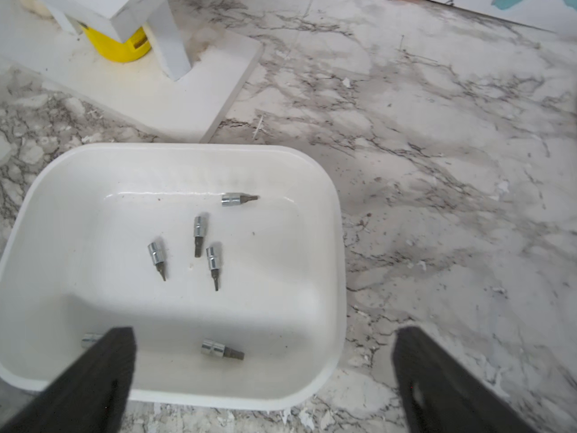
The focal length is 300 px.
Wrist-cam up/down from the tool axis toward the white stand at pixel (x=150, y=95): up
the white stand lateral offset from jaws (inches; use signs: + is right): -5
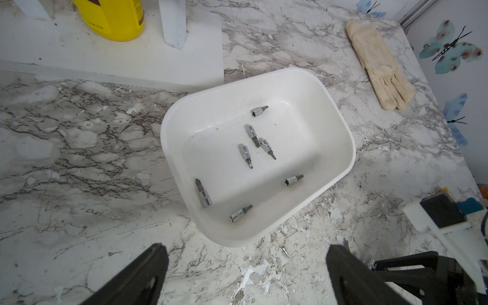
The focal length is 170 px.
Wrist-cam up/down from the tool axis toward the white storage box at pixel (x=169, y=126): up
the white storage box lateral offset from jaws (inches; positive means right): -3
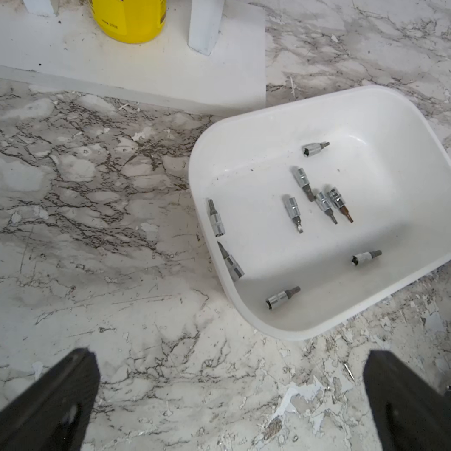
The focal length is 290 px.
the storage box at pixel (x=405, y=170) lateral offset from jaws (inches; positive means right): 8
